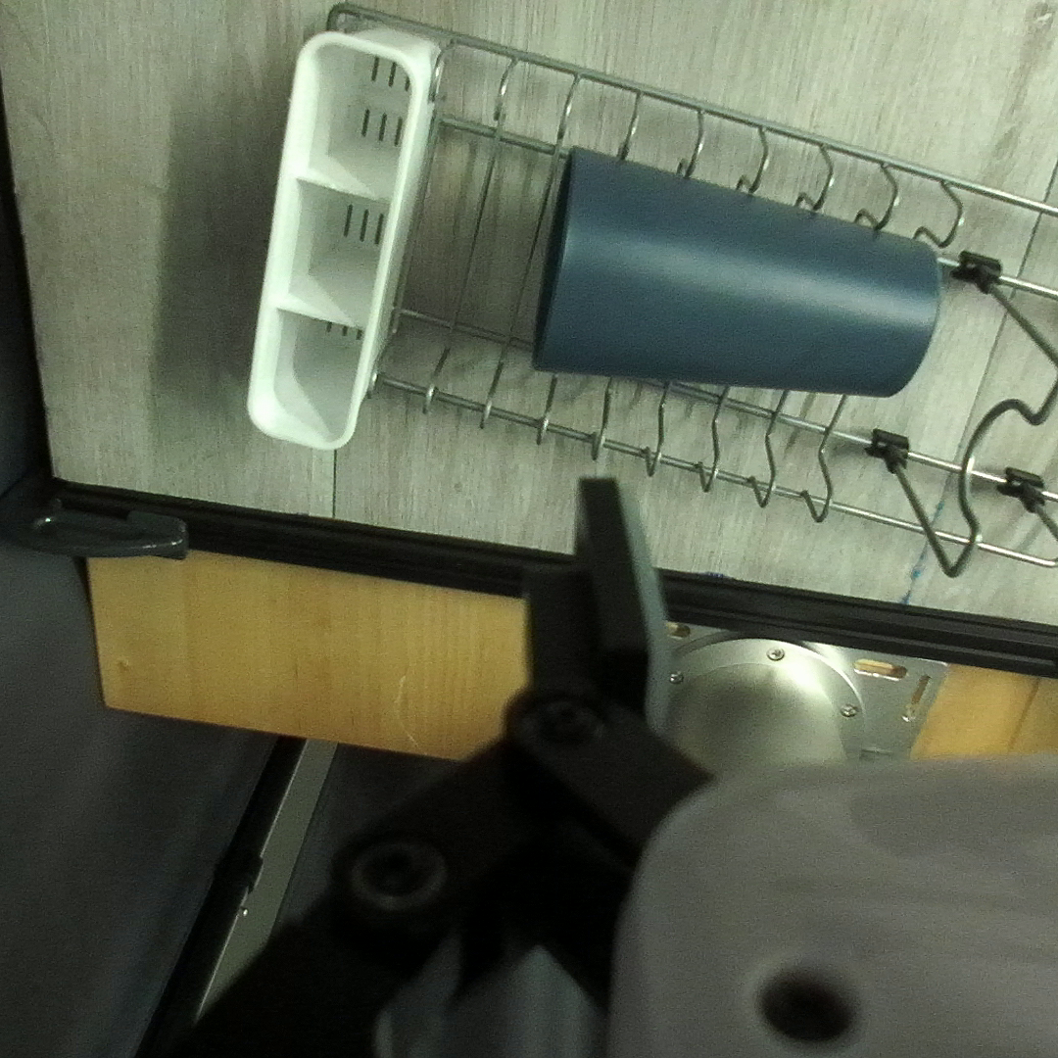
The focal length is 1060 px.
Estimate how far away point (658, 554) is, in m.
0.556
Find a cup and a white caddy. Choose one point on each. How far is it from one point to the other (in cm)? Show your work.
Cup: at (747, 274), depth ≈ 39.8 cm
White caddy: at (409, 177), depth ≈ 39.6 cm
Gap in the image plane ≈ 13.2 cm
Depth gap = 39.8 − 39.6 = 0.2 cm
Total distance = √(gap in the image plane² + depth gap²) = √(13.2² + 0.2²) = 13.2 cm
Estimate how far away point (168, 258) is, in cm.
50.9
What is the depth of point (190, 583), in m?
0.601
